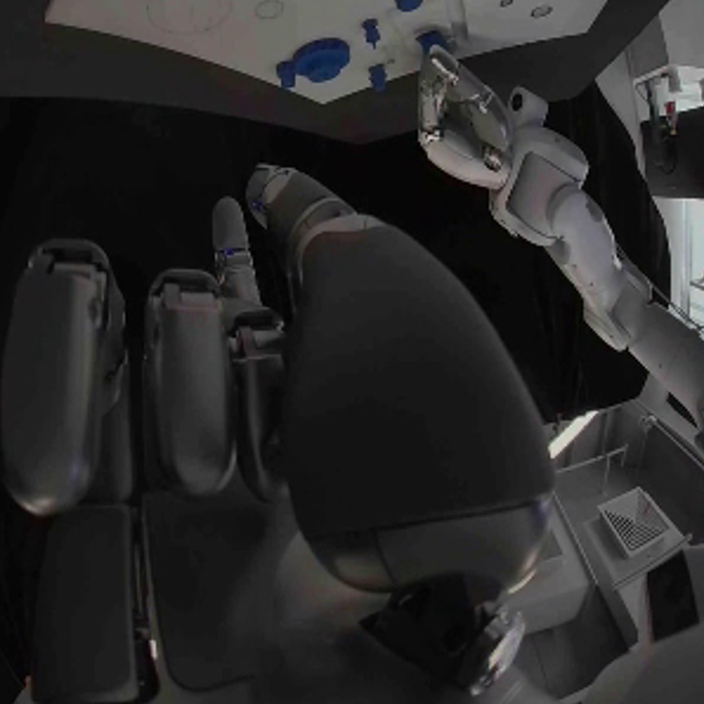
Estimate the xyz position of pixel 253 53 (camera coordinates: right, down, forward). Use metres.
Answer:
(-0.087, -0.221, 0.227)

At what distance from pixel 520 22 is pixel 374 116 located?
39.2 centimetres

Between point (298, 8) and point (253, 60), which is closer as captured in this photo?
point (298, 8)

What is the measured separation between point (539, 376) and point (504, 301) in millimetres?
333

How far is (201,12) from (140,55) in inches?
2.86

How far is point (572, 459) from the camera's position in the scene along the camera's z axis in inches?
90.49

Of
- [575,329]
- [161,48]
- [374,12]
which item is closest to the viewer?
[161,48]

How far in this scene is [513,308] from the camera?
110.6cm

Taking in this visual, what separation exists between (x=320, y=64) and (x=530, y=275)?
1085 mm

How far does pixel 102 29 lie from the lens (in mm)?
122

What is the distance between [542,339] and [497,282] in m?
0.299

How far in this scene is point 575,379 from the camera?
1235 millimetres

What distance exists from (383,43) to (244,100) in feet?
0.646

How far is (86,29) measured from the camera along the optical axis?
11.5cm

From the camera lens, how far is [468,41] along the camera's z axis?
0.892 feet

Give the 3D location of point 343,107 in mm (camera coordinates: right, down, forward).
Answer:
(-6, -331, 470)

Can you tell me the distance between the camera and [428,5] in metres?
0.200

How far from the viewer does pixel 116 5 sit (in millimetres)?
109

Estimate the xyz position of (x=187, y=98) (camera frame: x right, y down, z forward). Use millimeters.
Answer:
(-189, -232, 281)

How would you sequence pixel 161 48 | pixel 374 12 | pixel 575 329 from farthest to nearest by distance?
pixel 575 329 > pixel 374 12 > pixel 161 48

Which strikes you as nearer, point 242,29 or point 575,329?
point 242,29

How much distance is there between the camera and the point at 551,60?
13.67 inches
